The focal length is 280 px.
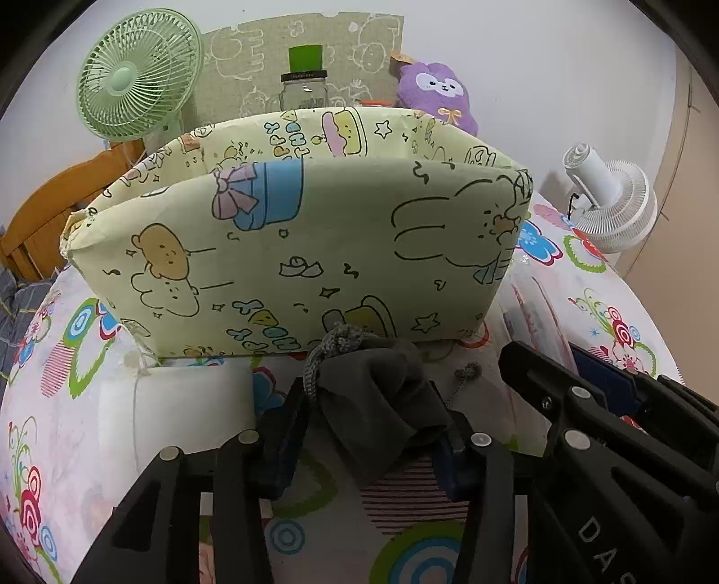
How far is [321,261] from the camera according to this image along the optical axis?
93 mm

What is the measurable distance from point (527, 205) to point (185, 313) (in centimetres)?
14.2

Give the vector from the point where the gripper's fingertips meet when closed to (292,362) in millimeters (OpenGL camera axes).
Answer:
(-36, 10, -8)

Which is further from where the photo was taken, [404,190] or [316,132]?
[316,132]

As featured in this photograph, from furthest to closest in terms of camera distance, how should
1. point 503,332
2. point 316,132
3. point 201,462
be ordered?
1. point 316,132
2. point 503,332
3. point 201,462

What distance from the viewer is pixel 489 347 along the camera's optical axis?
0.484 ft

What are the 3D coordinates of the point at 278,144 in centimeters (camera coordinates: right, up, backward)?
(-6.4, 13.0, -17.7)

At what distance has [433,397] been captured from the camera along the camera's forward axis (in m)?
0.09

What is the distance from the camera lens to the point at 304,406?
9.6 cm

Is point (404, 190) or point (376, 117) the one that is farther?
point (376, 117)

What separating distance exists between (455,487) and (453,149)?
15.4 cm

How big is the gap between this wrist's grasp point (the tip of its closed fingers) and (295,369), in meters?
0.04

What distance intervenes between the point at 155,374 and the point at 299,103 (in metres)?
0.40

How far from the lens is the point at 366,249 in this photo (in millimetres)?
92

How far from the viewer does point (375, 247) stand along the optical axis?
9.2cm

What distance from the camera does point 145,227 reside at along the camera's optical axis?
0.216ft

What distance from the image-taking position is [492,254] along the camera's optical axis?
100 mm

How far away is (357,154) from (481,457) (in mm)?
211

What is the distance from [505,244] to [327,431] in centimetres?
11.0

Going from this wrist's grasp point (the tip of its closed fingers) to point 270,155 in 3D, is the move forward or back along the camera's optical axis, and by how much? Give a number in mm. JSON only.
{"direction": "forward", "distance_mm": 51}

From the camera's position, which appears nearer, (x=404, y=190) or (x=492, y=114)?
(x=404, y=190)

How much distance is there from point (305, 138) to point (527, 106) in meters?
0.62

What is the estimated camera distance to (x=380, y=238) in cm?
8.9

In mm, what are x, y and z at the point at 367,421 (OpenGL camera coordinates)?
(2, -34, -82)

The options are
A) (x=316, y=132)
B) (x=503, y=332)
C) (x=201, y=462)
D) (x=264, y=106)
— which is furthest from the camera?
(x=264, y=106)

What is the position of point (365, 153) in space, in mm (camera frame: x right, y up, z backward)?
(2, 126, -192)

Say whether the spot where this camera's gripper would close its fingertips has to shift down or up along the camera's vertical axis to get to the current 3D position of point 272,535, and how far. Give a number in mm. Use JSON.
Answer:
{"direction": "down", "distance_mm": 57}
